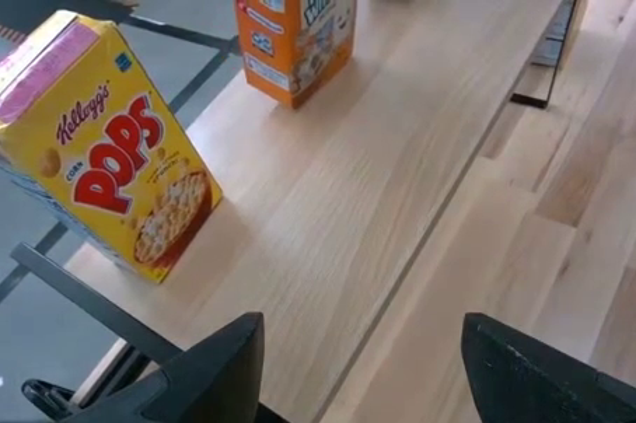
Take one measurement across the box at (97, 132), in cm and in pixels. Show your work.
Physical size ≈ 12.5 cm
Endpoints: (7, 56), (202, 220)
Size in the image = √((202 − 7)² + (220 − 56)²) = 255 px
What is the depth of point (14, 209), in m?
1.851
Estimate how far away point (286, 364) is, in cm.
23.0
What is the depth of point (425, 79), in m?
0.310
